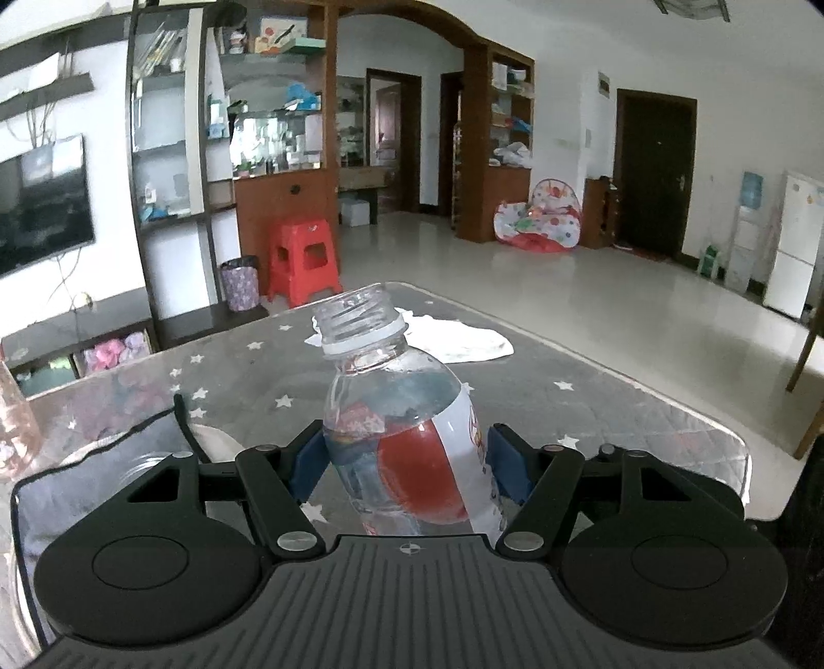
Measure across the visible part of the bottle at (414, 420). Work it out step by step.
Actual size ≈ 5.0 cm
Edge pixels: (327, 447), (470, 403)
Apparent size = √((470 − 327)² + (447 − 403)²) = 150 px
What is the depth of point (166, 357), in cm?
48.4
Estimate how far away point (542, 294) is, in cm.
268.0
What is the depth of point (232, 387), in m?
0.427
